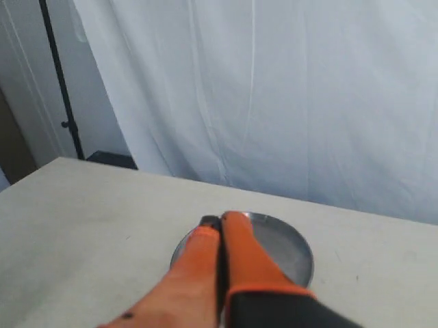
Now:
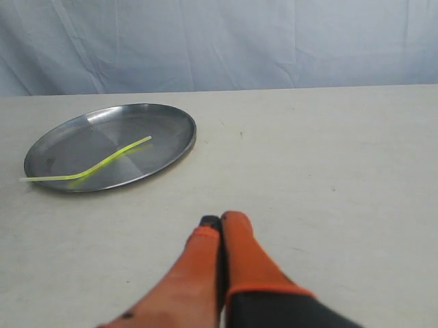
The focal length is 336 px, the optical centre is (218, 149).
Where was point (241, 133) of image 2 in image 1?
[357, 277]
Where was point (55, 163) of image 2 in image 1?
hidden
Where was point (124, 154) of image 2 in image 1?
hidden
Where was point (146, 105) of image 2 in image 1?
[267, 217]
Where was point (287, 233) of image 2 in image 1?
out of view
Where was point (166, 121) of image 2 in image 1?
[284, 241]
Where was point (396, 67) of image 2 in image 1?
out of view
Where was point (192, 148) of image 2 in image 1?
[308, 285]
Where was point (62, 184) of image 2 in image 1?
hidden
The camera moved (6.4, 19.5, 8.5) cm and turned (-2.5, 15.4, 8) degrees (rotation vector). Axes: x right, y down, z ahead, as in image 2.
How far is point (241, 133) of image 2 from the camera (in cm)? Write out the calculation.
In image 1: (357, 277)
Lens distortion: small
With the camera's turn undone = (357, 277) rotated by (2.5, -15.4, -8) degrees = (272, 239)
Disparity in y = 239 − 133 = 106 px
Pixels from centre = 239 − 149 = 90 px
Depth = (focal length × move down − pixels from centre × move ahead) / disparity = (336 × 19.5 − 90 × 8.5) / 106 = (6552 − 765) / 106 = 5787 / 106 = 54.6 cm
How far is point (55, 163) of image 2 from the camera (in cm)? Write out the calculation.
In image 1: hidden, so can't triangulate
Depth ≈ 51.8 cm
